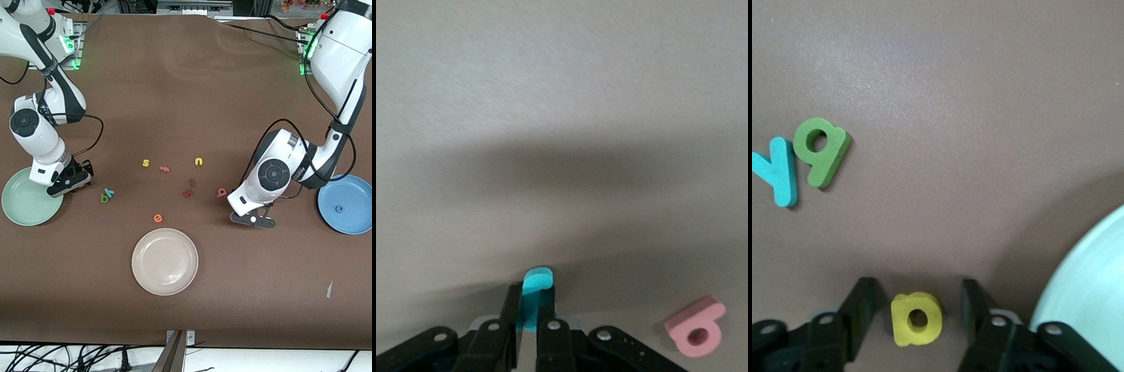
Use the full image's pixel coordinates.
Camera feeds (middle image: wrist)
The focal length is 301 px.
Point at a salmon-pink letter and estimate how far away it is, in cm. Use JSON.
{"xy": [696, 332], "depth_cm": 16.8}
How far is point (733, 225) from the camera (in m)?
0.16
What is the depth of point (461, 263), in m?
0.16
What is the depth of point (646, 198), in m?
0.15
